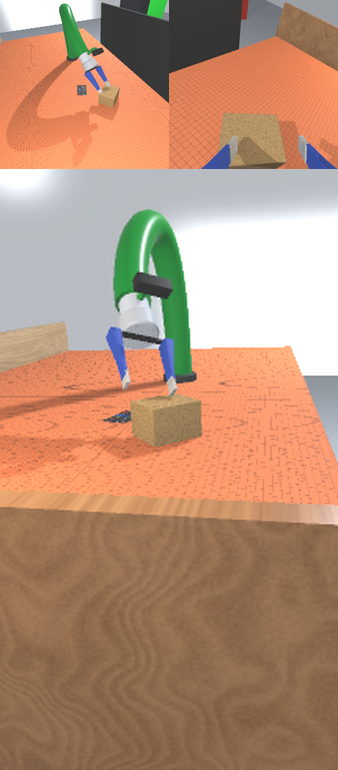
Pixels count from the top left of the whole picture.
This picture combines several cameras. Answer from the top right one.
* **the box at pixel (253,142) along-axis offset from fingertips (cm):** 1.4
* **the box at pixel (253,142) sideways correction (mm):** left 21
